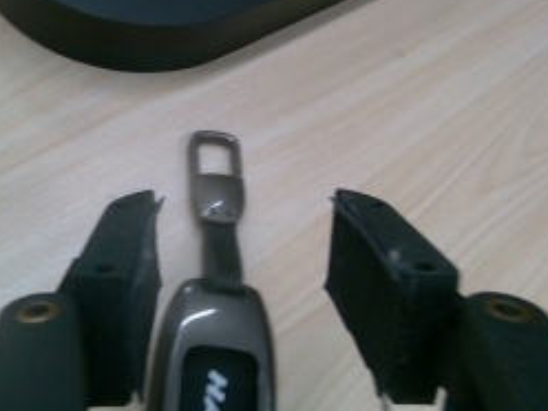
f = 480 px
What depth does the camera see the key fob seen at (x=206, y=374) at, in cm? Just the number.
14.7
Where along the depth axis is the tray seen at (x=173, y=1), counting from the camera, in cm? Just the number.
22.3
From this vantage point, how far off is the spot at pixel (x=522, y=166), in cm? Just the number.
26.2
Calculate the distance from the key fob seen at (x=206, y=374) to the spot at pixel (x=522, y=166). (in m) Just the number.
0.198
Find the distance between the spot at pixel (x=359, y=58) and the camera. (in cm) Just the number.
25.2
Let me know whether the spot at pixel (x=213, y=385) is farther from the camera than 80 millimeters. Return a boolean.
True
